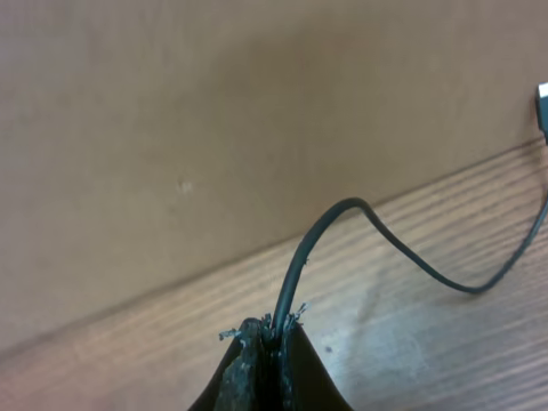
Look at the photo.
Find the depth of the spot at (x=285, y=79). About 0.179 metres from the camera.
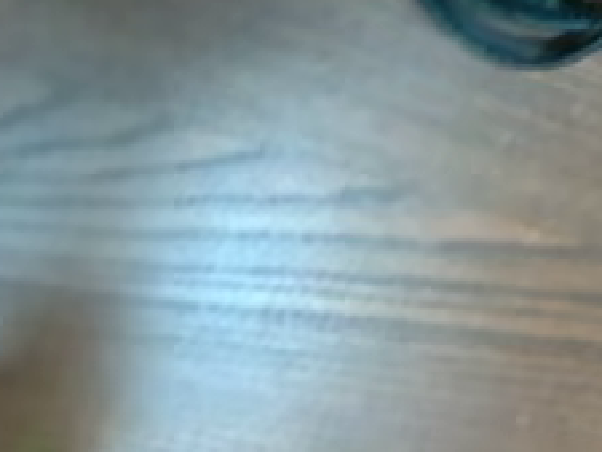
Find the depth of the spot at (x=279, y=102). About 0.271 metres from the camera.
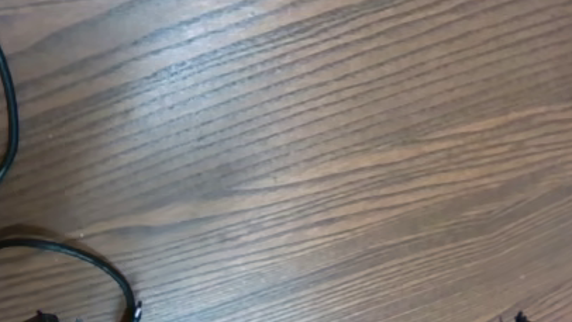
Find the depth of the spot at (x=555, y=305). About 0.400 metres from the camera.
